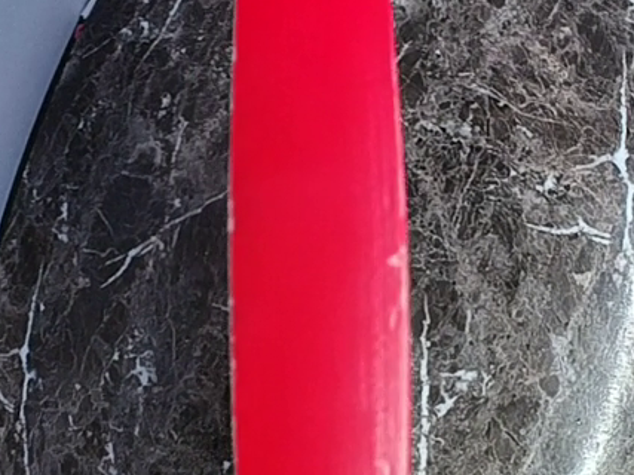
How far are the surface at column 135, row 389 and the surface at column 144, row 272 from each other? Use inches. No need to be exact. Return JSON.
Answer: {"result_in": 4}
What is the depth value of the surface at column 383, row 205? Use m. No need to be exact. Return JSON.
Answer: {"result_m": 0.06}
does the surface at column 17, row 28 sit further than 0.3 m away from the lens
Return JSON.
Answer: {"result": true}
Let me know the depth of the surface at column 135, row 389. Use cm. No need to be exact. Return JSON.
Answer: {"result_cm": 44}
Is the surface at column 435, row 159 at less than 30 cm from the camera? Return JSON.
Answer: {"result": false}
